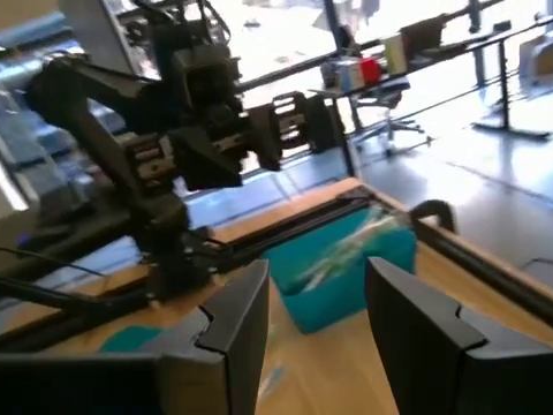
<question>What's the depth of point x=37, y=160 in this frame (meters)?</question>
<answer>3.26</answer>
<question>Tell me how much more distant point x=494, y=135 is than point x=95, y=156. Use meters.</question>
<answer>2.31</answer>
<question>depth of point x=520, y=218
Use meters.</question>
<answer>1.88</answer>
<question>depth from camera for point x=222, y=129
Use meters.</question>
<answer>0.35</answer>
